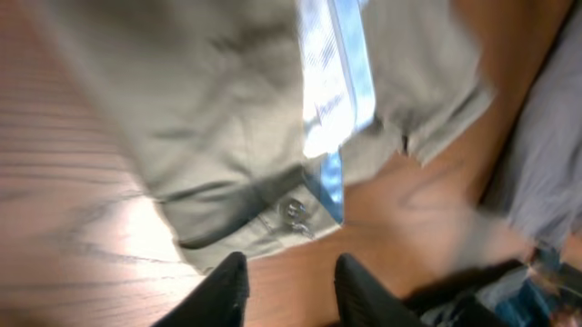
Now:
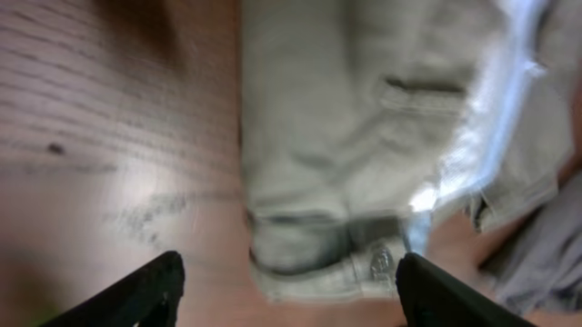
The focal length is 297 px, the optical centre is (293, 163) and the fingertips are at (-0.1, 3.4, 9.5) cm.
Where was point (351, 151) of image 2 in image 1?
[208, 114]
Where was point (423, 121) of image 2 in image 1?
[265, 70]
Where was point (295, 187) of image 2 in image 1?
[170, 162]
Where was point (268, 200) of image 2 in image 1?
[158, 181]
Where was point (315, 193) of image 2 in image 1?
[193, 166]
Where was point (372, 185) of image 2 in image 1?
[246, 142]
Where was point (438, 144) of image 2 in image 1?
[290, 87]
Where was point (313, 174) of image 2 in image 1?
[180, 146]
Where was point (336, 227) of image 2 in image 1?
[238, 189]
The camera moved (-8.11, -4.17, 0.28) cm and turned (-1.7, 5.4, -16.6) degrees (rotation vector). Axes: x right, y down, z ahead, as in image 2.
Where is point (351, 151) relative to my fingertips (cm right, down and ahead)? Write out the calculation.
Match in image 1: (208, 114)
Lens distortion: small
Corrected for the turn = (208, 114) rotated by (1.7, -5.4, 16.6) degrees = (196, 76)
Shift in x = 196 - 351 = -155 px
Pixels from centre = 196 - 293 = -97 px
Depth = (focal length * move right - pixels from centre * move ahead) / shift = (297 * (-8.11) - (-97) * 0.28) / (-155) = (-2408.67 - (-27.16)) / (-155) = -2381.51 / (-155) = 15.4 cm
Right of the camera = (x - centre x) * depth / focal length = (351 - 293) * 15.4 / 297 = 3.0 cm
Down from the camera = (y - centre y) * depth / focal length = (151 - 163) * 15.4 / 297 = -0.6 cm
Offset = (right, down, depth) - fingertips = (3.0, -0.6, 15.4) - (-0.1, 3.4, 9.5) = (3.1, -4.0, 5.9) cm
If I closed now, would that point be between the fingertips? no
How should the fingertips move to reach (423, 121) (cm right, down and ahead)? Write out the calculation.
Match in image 1: (265, 70)
Lens distortion: small
Corrected for the turn = (265, 70) rotated by (1.7, -5.4, 16.6) degrees = (266, 51)
Shift in x = 266 - 423 = -157 px
Pixels from centre = 266 - 293 = -27 px
Depth = (focal length * move right - pixels from centre * move ahead) / shift = (297 * (-8.11) - (-27) * 0.28) / (-157) = (-2408.67 - (-7.56)) / (-157) = -2401.11 / (-157) = 15.3 cm
Right of the camera = (x - centre x) * depth / focal length = (423 - 293) * 15.3 / 297 = 6.7 cm
Down from the camera = (y - centre y) * depth / focal length = (121 - 163) * 15.3 / 297 = -2.2 cm
Offset = (right, down, depth) - fingertips = (6.7, -2.2, 15.3) - (-0.1, 3.4, 9.5) = (6.8, -5.6, 5.8) cm
If I closed now, would that point be between the fingertips? no
